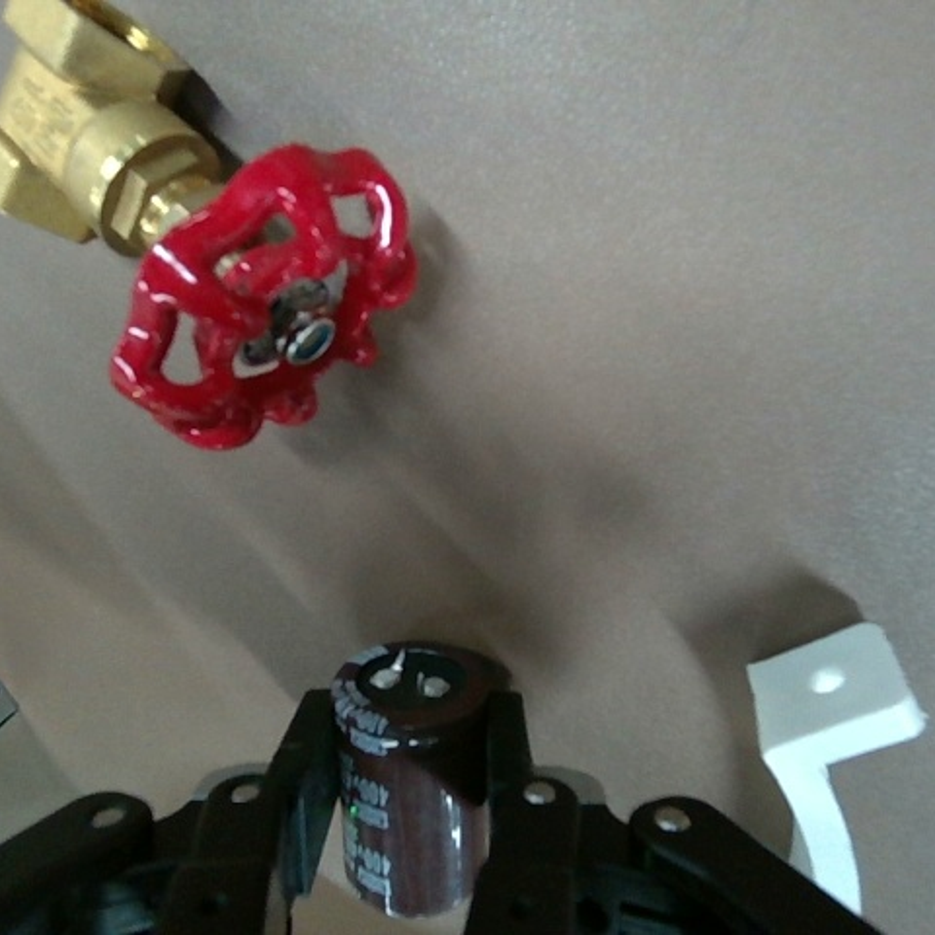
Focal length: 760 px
required jaw opening for the red valve at pixel <263, 306> - 5 cm
